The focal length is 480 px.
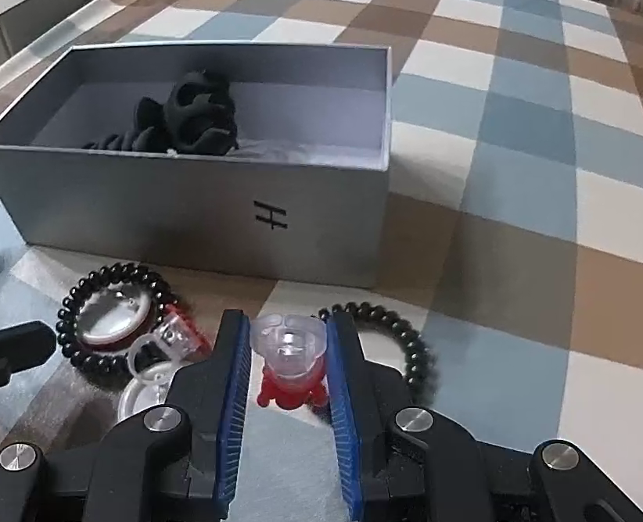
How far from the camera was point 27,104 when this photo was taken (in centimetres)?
20.3

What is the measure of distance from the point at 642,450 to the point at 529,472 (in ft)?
0.425

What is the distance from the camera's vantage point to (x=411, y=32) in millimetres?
373

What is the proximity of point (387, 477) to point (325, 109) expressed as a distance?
207mm

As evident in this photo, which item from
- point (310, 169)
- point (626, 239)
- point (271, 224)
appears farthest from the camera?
point (626, 239)

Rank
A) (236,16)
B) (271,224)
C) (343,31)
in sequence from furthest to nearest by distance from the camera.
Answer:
(236,16) > (343,31) > (271,224)

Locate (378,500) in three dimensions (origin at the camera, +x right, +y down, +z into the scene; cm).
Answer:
(0.9, 3.7, 6.8)

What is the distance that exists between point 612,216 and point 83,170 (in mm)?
263

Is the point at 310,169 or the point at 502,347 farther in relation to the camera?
the point at 502,347

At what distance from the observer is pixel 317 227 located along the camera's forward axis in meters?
0.180

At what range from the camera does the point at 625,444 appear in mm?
153

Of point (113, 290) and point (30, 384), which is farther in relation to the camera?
point (113, 290)

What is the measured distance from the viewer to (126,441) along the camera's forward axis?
0.231ft

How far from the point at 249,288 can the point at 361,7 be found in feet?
1.087

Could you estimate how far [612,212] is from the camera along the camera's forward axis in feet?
0.766

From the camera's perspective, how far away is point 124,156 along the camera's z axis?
0.164 metres

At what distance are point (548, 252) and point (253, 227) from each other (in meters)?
0.141

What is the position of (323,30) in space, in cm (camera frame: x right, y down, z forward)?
(0.4, -19.4, 37.5)

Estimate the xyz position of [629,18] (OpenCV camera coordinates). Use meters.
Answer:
(0.374, -0.271, 0.432)

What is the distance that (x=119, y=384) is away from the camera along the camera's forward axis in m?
0.175

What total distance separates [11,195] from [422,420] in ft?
0.686

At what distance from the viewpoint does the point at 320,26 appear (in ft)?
1.247

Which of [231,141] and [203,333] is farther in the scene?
[231,141]
